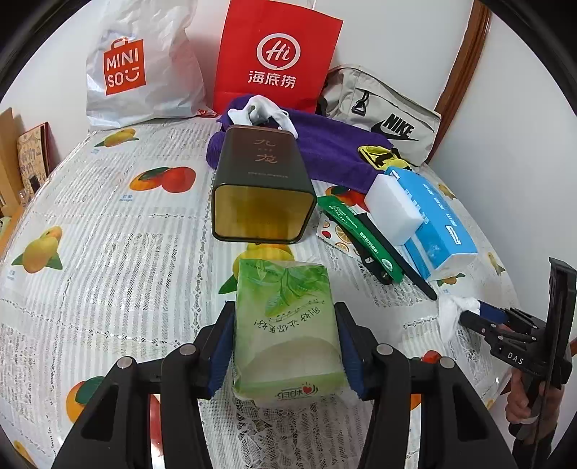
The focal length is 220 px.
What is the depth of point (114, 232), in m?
0.17
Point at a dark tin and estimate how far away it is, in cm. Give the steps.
Location: (261, 188)
Edge pixels: (212, 182), (313, 187)
Span in pixels = √((313 - 212)² + (187 - 182)²) = 101 px
Physical span ≈ 7.6 cm
Depth = focal length × physical span / span in pixels = 220 × 7.6 / 101 = 16.6 cm
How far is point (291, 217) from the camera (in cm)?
18.2
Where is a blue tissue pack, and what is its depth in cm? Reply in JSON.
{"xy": [438, 224], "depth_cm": 20.7}
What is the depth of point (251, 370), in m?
0.08
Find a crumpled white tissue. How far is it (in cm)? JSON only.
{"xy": [449, 312], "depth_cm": 20.1}
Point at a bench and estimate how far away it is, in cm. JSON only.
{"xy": [108, 231], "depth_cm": 16.3}
